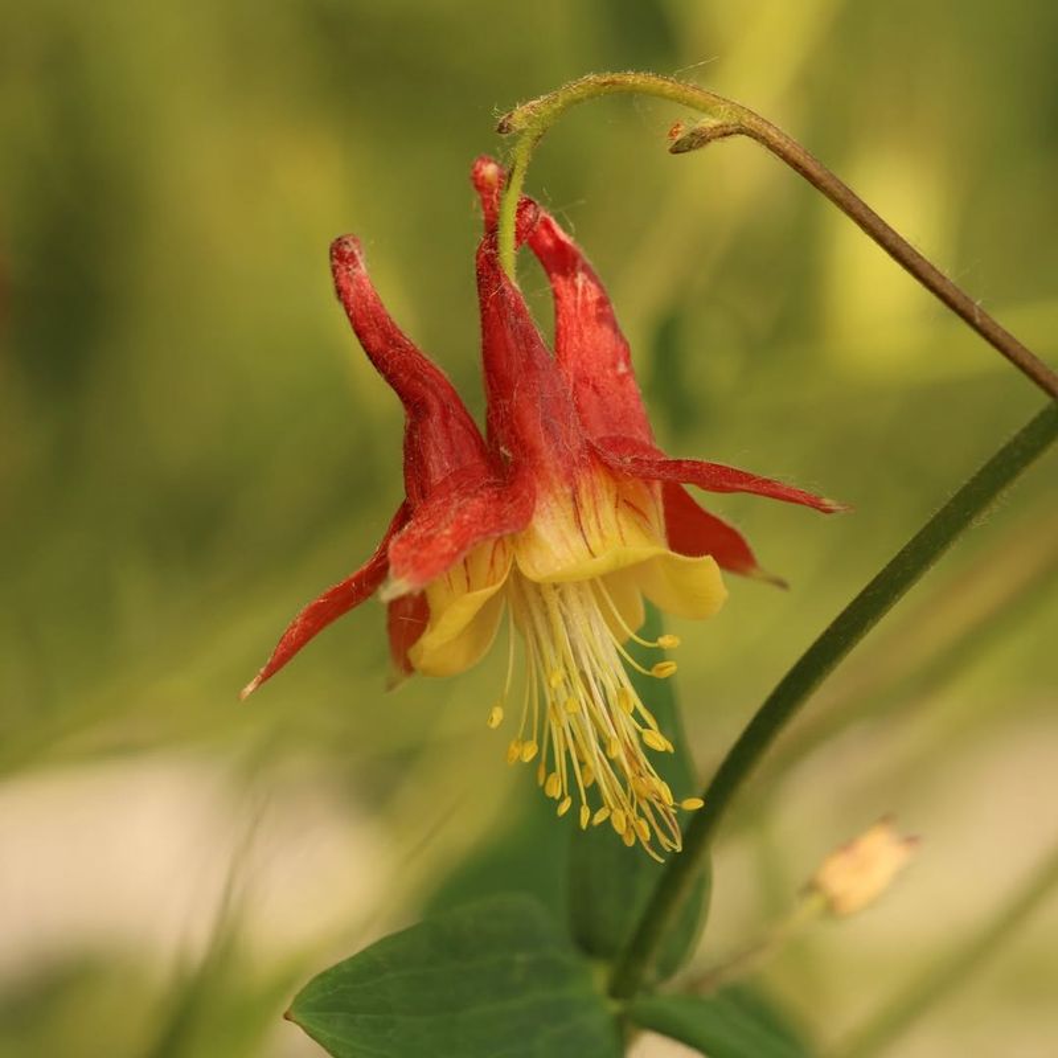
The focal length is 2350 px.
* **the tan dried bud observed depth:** 15.1 cm
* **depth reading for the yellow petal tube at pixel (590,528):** 12.6 cm
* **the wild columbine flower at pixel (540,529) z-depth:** 12.6 cm
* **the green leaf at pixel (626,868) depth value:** 14.6 cm
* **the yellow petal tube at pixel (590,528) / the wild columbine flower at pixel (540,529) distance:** 0.3 cm
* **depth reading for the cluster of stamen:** 13.9 cm
